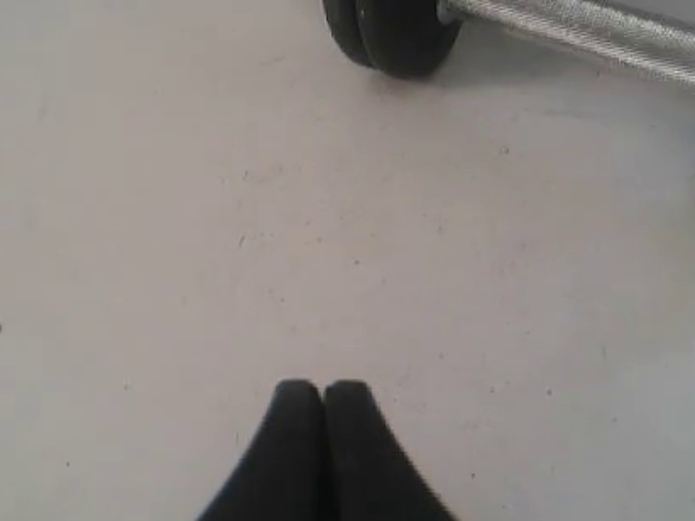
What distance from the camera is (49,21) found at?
1.458ft

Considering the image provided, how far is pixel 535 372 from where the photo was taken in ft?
0.917

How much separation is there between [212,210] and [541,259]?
0.430 ft

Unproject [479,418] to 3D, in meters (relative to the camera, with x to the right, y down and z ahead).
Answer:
(0.041, 0.049, 0.266)

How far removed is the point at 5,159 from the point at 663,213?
27.7 cm

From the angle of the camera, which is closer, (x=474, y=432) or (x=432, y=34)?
(x=474, y=432)

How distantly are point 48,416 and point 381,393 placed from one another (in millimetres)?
106

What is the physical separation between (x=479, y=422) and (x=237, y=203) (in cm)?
13.5

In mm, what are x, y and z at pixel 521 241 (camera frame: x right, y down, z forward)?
(67, -8, 325)

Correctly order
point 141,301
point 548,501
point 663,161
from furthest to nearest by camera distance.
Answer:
1. point 663,161
2. point 141,301
3. point 548,501

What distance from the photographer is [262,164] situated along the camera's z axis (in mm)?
358

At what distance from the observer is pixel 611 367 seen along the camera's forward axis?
0.282m

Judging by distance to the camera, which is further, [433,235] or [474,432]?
[433,235]

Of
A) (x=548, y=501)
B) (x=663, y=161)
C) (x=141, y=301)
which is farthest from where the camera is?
(x=663, y=161)

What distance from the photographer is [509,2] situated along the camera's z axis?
35.7 cm

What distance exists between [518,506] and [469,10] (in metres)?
0.218

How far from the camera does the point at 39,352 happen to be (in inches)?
11.12

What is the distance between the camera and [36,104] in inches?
15.33

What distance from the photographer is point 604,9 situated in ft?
1.129

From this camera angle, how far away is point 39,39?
0.431 metres

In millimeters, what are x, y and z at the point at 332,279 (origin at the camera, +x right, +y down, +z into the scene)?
(-6, 7, 309)

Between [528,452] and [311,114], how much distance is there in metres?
0.193
